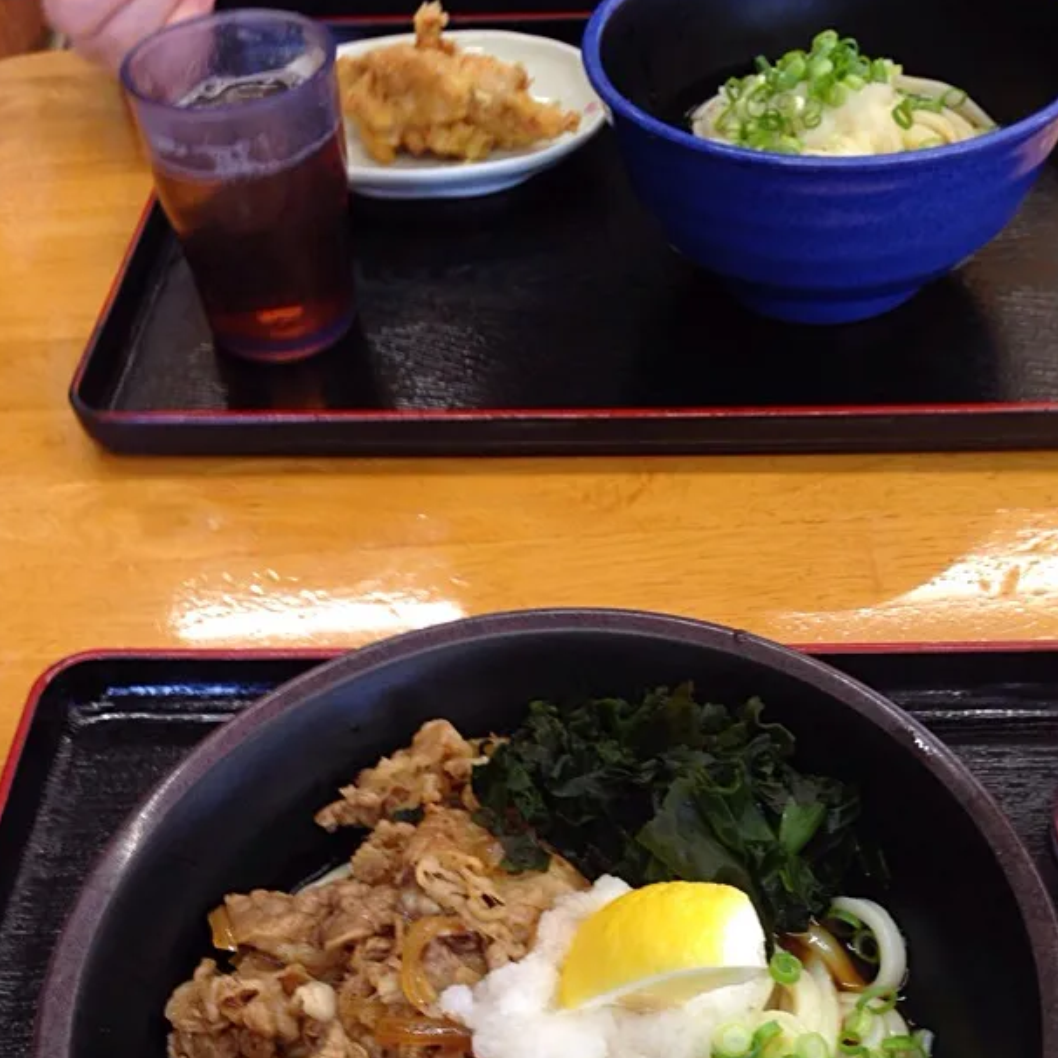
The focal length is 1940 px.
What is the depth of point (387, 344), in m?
0.682
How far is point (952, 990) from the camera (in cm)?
48.1
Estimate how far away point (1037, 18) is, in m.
0.661
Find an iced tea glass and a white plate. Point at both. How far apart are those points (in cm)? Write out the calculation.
Iced tea glass: at (251, 175), depth ≈ 63.9 cm
White plate: at (504, 164), depth ≈ 71.9 cm
Difference across the image ≈ 8.5 cm
Depth difference = 71.9 - 63.9 = 8.0 cm
Total distance = √(difference across the image² + depth difference²) = √(8.5² + 8.0²) = 11.7 cm
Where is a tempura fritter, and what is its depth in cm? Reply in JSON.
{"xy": [443, 100], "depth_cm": 71.8}
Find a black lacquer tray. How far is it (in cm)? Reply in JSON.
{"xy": [630, 326], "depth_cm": 67.8}
